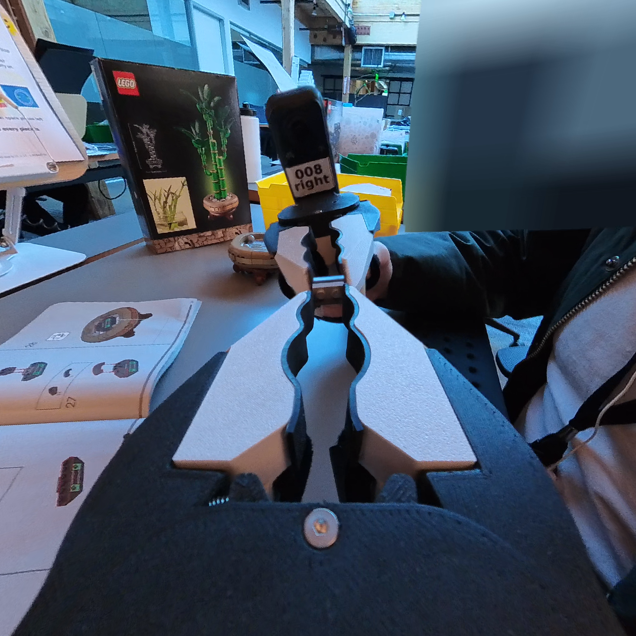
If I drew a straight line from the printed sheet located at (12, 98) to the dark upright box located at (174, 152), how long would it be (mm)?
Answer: Just about 185 millimetres.
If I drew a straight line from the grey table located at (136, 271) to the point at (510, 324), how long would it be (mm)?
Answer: Just about 1829 millimetres.
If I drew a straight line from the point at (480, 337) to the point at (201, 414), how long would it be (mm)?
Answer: Just about 333 millimetres.
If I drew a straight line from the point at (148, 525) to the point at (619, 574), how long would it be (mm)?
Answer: Just about 274 millimetres.
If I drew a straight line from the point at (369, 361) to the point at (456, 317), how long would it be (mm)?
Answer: Just about 317 millimetres.
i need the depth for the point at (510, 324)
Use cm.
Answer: The camera is 166.4 centimetres from the point at (510, 324).
